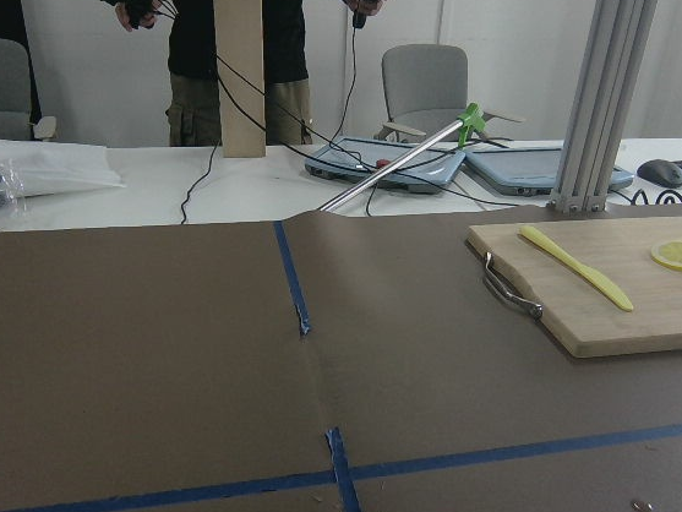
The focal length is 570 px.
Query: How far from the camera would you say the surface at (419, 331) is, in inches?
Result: 19.4
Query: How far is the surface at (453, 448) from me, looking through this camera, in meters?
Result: 0.372
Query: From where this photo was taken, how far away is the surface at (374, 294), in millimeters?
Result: 546
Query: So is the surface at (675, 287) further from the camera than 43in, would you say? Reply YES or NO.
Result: NO.
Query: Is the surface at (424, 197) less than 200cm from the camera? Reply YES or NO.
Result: YES.
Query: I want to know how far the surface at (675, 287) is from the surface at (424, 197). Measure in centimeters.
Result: 56.6
